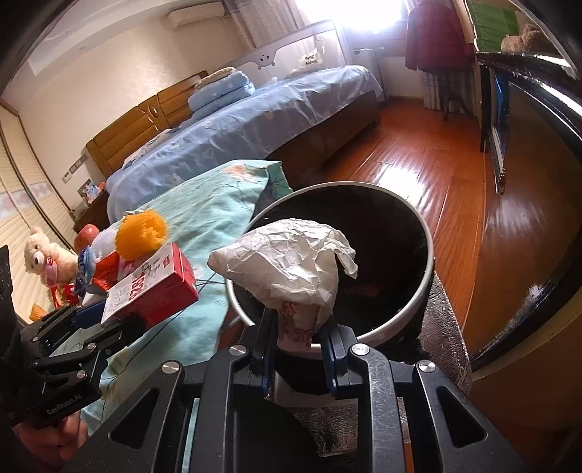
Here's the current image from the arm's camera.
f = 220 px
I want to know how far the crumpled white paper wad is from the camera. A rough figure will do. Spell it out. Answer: Ten centimetres
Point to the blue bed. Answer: (255, 120)
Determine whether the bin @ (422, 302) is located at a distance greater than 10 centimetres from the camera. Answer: Yes
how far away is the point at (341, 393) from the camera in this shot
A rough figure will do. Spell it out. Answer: Six centimetres
